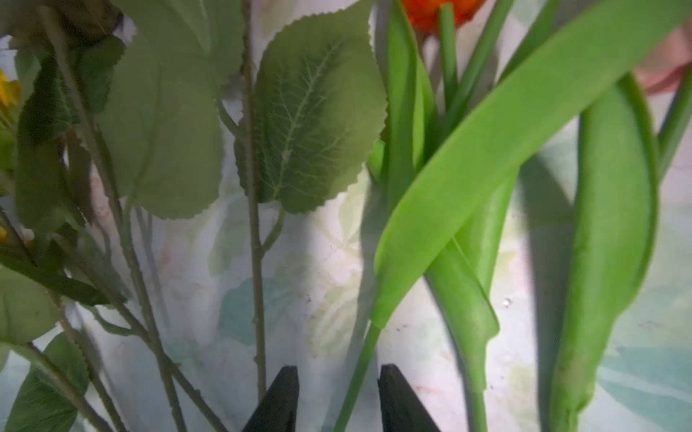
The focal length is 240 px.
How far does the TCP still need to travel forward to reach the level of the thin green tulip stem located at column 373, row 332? 0.013 metres
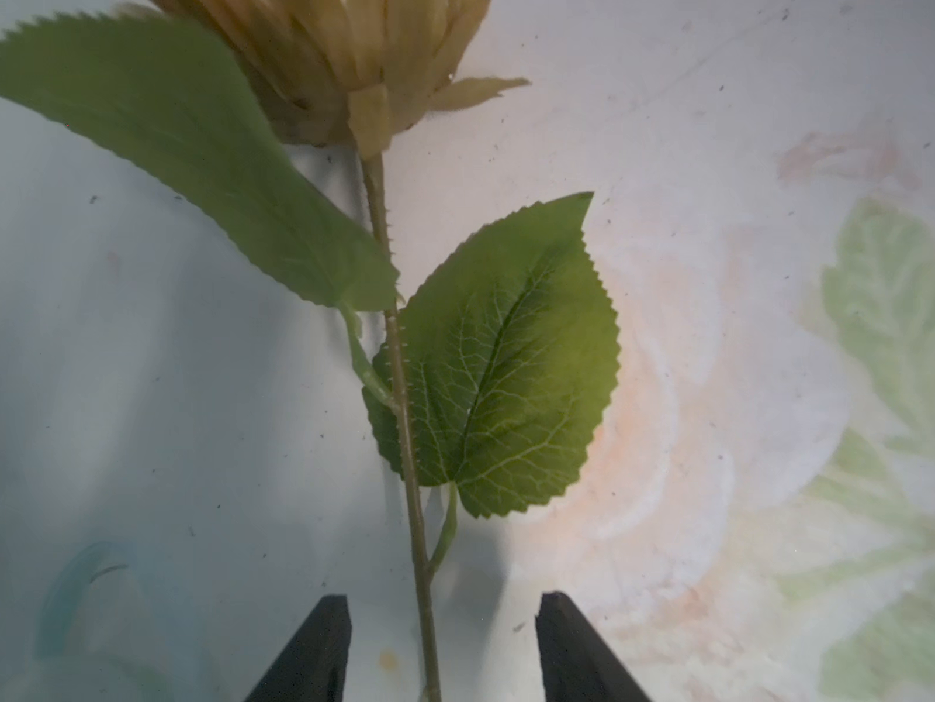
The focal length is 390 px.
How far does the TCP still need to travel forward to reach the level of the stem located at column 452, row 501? 0.028 metres
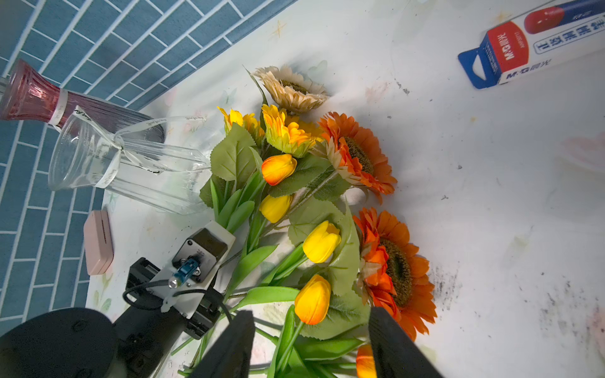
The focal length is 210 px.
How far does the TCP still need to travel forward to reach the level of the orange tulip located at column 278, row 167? 0.177 metres
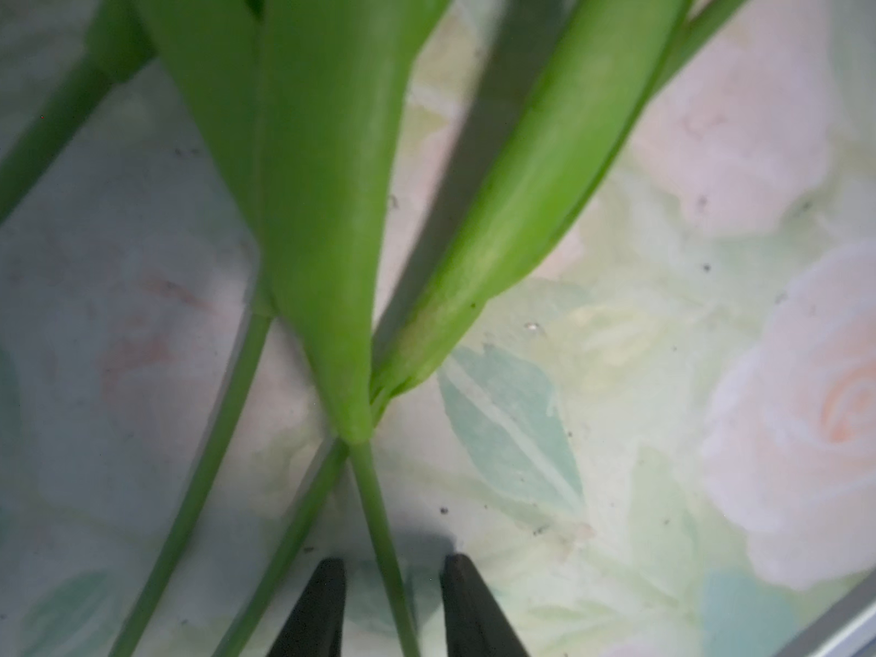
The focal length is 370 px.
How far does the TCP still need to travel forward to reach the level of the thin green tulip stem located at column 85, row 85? 0.019 metres
